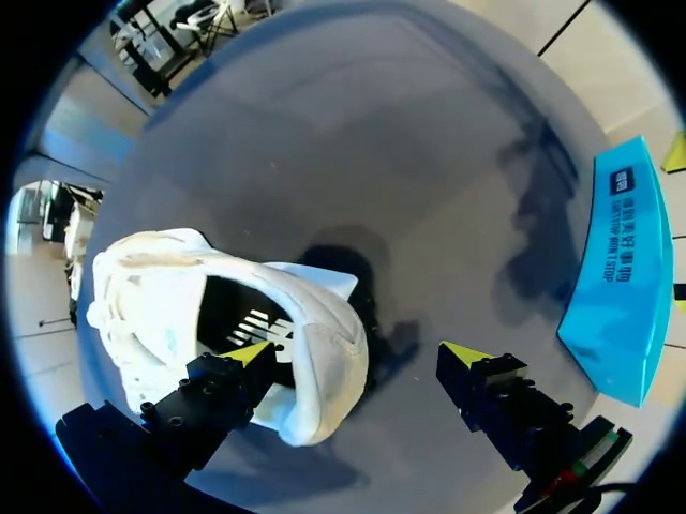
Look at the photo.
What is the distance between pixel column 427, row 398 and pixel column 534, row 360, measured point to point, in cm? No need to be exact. Around 14 cm.
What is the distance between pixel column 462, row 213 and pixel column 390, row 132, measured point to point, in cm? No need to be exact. Around 10 cm.
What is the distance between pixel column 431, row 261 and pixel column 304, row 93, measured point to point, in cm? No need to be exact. Around 21 cm.
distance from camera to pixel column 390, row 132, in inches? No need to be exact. Around 7 in.
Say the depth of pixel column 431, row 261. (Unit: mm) Around 183 mm.
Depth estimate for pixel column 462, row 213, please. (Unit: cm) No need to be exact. Around 19 cm.
